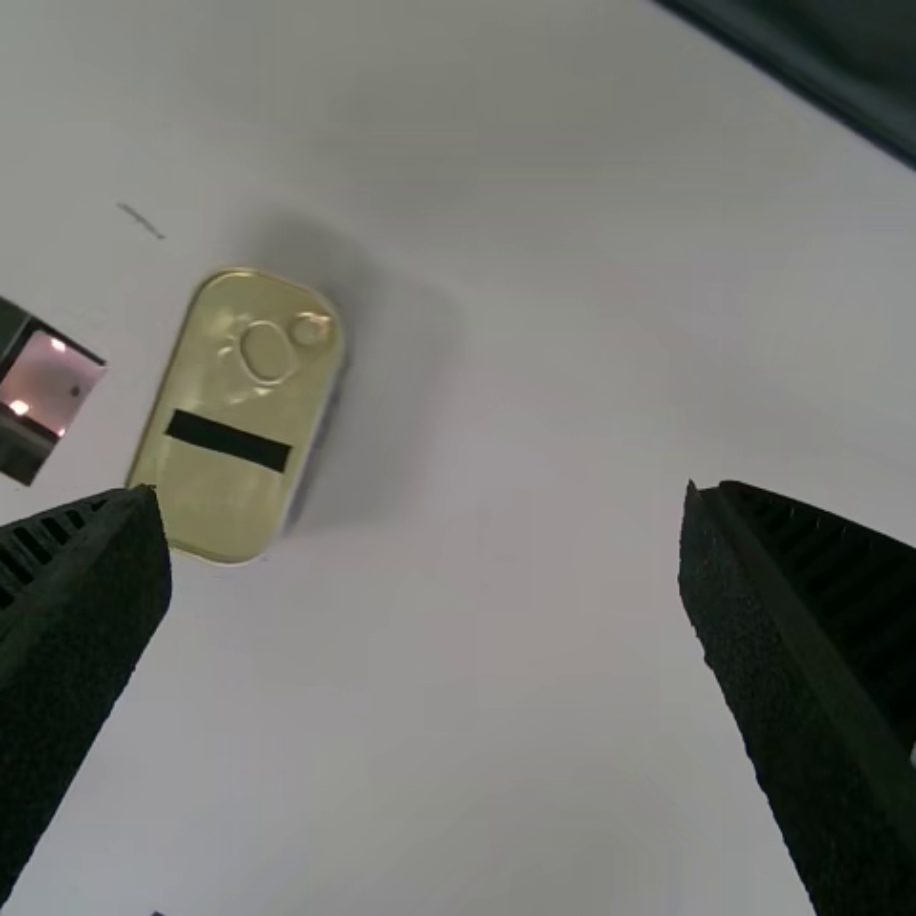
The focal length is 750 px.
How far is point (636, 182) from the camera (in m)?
0.322
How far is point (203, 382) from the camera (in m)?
0.261
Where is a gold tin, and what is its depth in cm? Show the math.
Position in the image: (254, 371)
Opposite edges: (189, 552), (287, 280)
Apparent size = sqrt((287 - 189)**2 + (552 - 280)**2) = 289 px
Physical size ~ 10.1 cm
Depth = focal length * physical size / apparent size = 750 * 10.1 / 289 = 26.2 cm
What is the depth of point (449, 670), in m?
0.314
